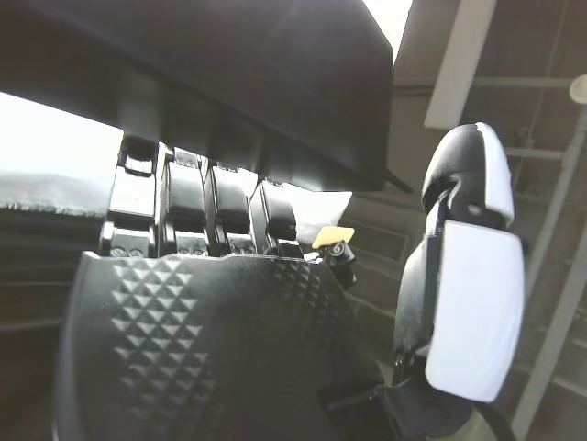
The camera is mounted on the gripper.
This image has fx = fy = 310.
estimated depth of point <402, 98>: 186 cm
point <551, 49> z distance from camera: 199 cm
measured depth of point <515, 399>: 188 cm
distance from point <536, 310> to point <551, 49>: 175 cm
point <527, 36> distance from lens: 203 cm
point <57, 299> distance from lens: 42 cm
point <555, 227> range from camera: 174 cm
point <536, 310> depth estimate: 184 cm
